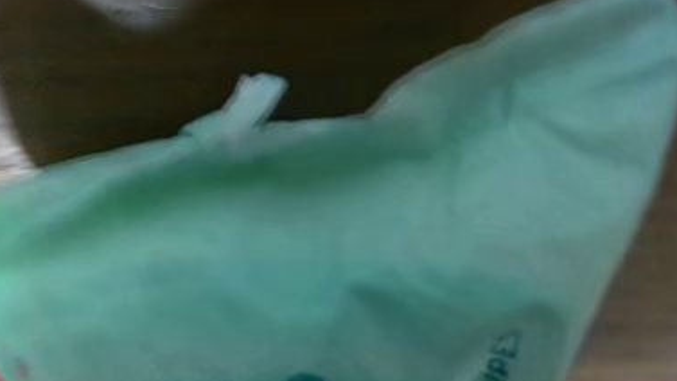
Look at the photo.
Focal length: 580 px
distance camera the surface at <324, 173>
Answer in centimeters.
Roughly 7.0 cm.
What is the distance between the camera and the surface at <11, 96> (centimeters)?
Roughly 7.1 cm.
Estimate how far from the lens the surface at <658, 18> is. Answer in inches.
Roughly 2.8 in.
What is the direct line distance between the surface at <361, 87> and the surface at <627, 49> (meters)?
Roughly 0.030 m.
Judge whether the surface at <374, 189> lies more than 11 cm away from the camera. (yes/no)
No.
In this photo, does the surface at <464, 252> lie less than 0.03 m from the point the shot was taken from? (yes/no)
No.
